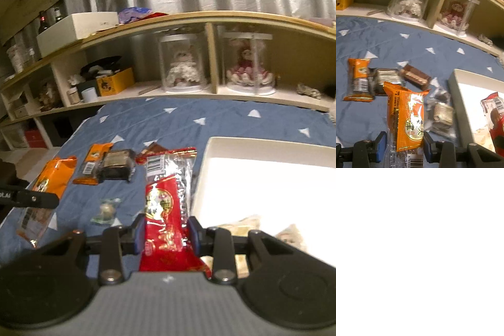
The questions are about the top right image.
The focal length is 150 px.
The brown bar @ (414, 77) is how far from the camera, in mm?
Roughly 381 millimeters.

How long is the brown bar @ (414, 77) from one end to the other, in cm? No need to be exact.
Roughly 9 centimeters.

